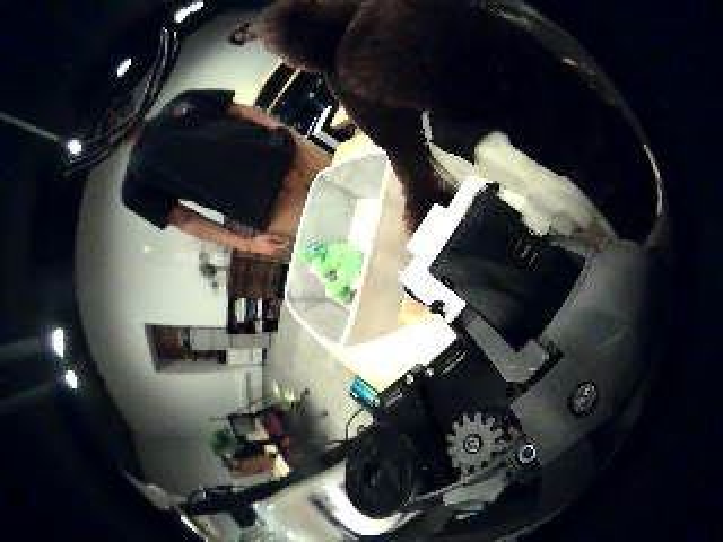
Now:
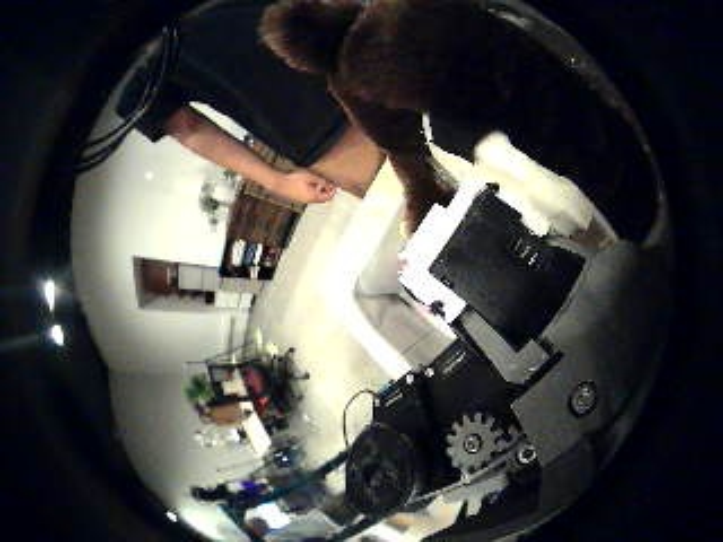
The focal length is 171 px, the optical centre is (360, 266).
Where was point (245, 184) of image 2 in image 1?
[236, 248]
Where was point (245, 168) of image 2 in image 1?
[226, 240]
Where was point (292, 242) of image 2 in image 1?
[288, 292]
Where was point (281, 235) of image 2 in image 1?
[277, 287]
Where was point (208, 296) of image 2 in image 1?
[221, 356]
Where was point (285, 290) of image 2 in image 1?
[292, 337]
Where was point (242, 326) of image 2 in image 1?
[258, 380]
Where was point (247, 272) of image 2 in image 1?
[252, 326]
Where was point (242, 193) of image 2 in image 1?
[235, 256]
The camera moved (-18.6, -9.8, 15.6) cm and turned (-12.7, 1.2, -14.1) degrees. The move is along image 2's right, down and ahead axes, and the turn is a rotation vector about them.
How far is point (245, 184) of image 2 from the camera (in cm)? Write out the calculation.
Match in image 1: (236, 248)
Lens distortion: too large to triangulate
Depth: about 151.0 cm
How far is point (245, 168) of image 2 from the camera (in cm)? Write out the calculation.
Match in image 1: (226, 240)
Lens distortion: too large to triangulate
Depth: about 30.7 cm
